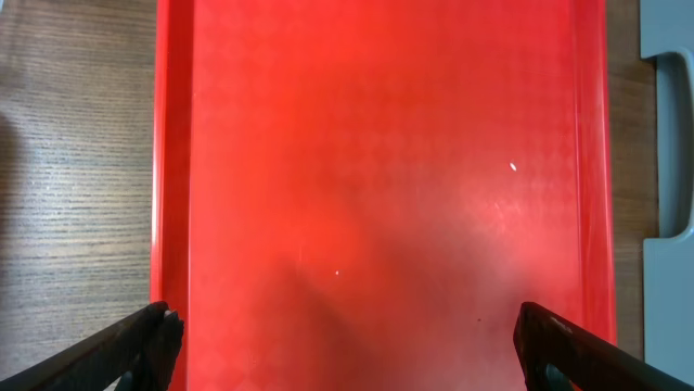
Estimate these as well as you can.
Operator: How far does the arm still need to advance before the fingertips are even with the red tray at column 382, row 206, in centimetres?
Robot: 11.8 centimetres
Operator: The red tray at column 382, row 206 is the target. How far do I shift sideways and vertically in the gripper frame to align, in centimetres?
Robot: 2.2 centimetres right, 2.7 centimetres down
